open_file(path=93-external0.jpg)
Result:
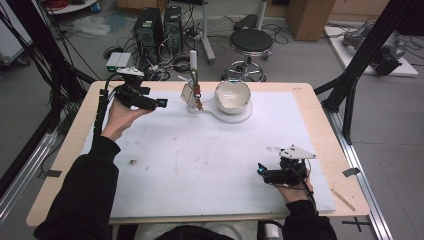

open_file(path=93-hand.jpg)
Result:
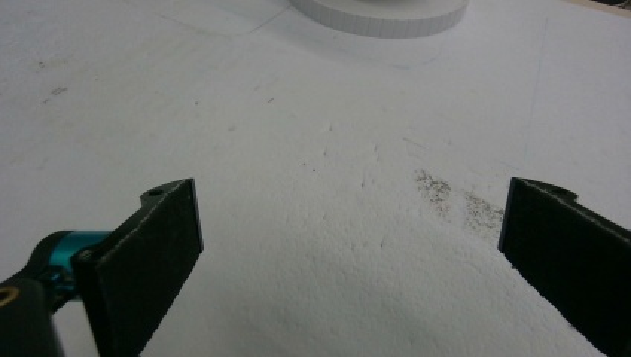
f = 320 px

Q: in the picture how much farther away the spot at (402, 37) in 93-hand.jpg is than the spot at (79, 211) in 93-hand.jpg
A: 10.6 cm
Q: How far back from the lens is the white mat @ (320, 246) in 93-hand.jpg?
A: 14.4 cm
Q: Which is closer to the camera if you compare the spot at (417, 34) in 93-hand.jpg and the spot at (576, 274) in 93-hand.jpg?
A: the spot at (576, 274) in 93-hand.jpg
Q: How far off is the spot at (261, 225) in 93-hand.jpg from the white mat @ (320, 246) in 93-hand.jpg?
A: 2.9 cm
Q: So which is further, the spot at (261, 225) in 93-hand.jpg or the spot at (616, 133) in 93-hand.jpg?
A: the spot at (616, 133) in 93-hand.jpg
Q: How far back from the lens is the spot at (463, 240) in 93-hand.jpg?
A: 15.0 cm
